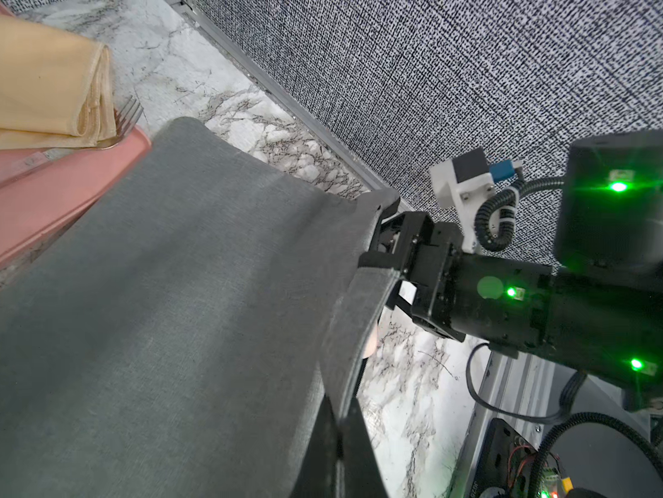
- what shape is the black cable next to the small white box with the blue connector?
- curved into a loop
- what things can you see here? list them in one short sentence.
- there's a grey cloth, a folded yellow cloth, a fork, something pink and flat-sided, a black robot arm with lights and cables, and a marbled surface by a speckled grey panel.
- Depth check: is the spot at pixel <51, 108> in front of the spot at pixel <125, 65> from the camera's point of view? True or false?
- true
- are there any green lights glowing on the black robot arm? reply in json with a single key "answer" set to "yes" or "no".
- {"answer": "yes"}
